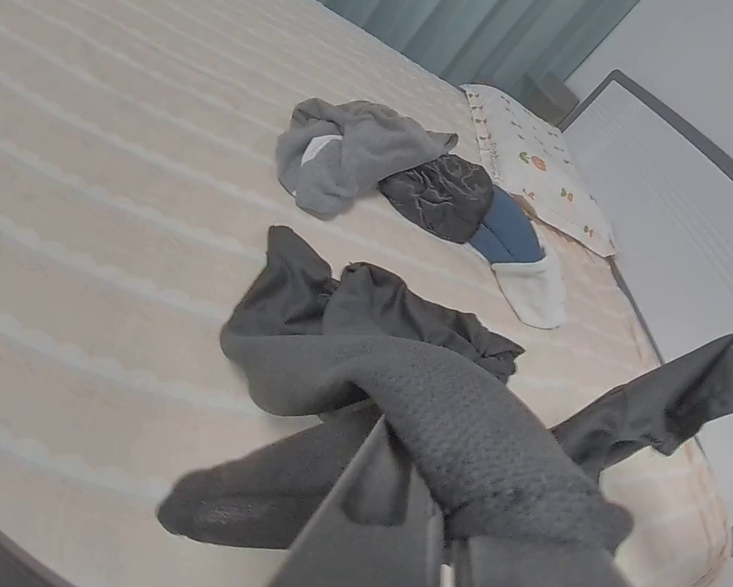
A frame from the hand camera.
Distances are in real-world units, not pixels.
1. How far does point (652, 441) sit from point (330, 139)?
48.9 cm
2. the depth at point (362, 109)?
48.2 cm
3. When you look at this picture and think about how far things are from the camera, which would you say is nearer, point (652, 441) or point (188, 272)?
Point (652, 441)
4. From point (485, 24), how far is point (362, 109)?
123.0 cm
